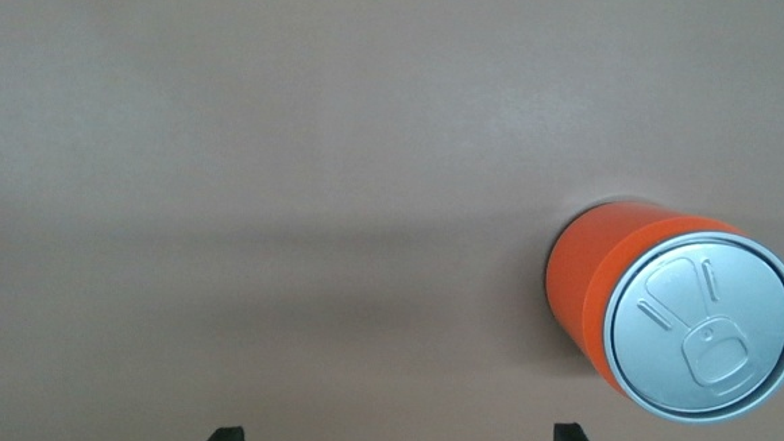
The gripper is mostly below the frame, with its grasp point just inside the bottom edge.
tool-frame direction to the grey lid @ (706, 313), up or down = down
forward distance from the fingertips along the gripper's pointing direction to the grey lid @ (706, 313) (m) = 0.262
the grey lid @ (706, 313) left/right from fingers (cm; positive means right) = 23.8
